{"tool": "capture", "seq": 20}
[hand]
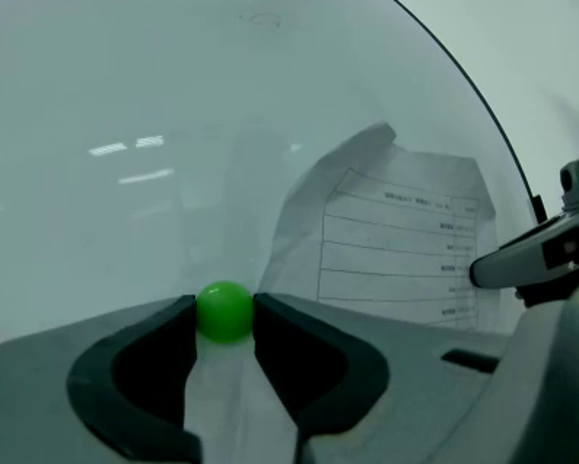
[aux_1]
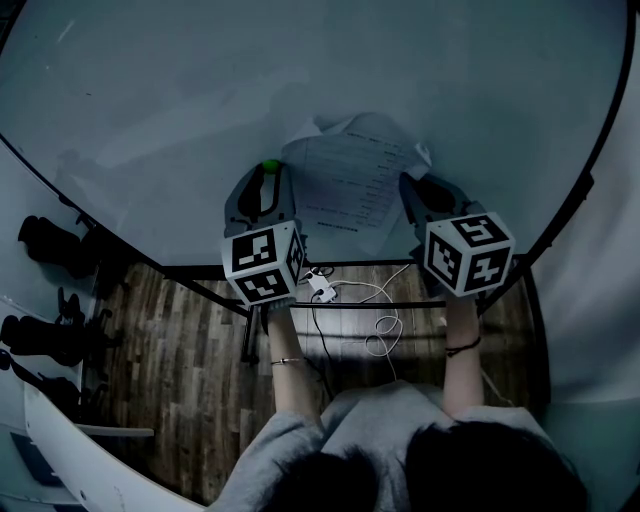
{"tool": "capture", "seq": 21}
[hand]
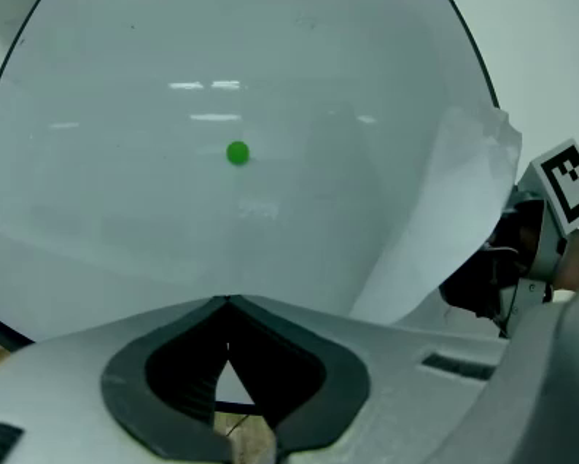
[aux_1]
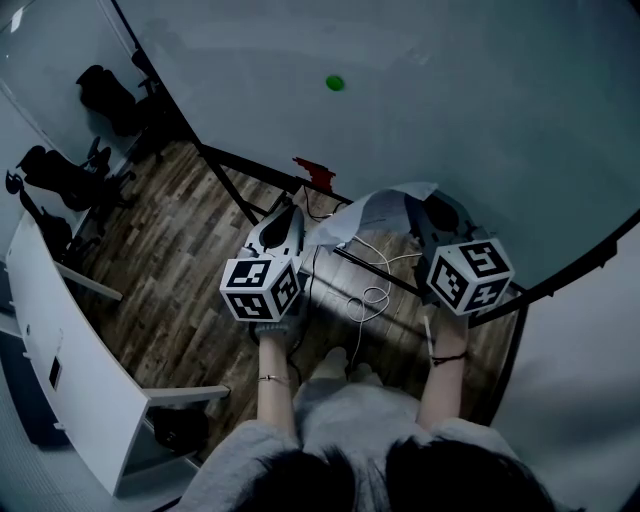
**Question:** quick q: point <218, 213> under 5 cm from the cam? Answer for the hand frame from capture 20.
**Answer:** No.

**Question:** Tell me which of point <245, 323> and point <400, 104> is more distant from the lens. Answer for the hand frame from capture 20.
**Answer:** Point <400, 104>.

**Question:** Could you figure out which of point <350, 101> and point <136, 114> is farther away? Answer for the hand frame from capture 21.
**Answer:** Point <350, 101>.

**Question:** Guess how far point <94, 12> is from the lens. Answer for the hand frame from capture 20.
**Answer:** About 9.6 cm.

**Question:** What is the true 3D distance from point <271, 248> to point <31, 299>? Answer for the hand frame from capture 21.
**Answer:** About 44.3 cm.

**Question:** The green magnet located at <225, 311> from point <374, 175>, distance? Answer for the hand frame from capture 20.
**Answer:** About 12.8 cm.

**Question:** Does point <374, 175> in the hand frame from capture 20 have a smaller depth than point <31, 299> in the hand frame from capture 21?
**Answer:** Yes.

